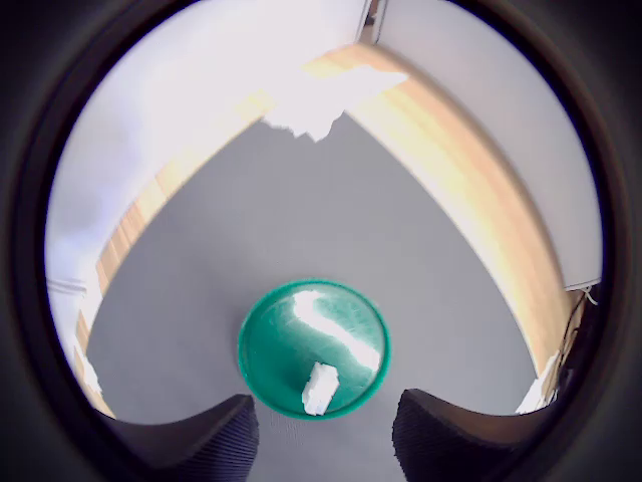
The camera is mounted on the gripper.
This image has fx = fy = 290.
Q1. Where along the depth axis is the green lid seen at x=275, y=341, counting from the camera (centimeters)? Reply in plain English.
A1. Looking through the camera, the green lid seen at x=275, y=341 is about 15.1 cm away.

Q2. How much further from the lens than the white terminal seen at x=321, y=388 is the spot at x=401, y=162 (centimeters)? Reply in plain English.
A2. Relative to the white terminal seen at x=321, y=388, the spot at x=401, y=162 is further back by 3.5 cm.

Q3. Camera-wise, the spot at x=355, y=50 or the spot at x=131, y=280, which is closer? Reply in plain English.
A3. In the comparison between the spot at x=355, y=50 and the spot at x=131, y=280, the closer to the camera is the spot at x=131, y=280.

